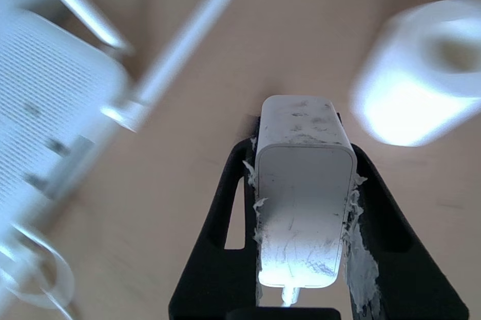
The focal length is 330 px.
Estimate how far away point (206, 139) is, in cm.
30.7
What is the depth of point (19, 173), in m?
0.269
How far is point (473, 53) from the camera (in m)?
0.219
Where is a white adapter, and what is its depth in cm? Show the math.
Location: (305, 164)
Edges: (257, 197), (347, 205)
Size in pixels = sqrt((347 - 257)**2 + (205 - 197)**2) = 90 px
Physical size ~ 2.7 cm
Distance = focal length * physical size / size in pixels = 330 * 2.7 / 90 = 9.9 cm
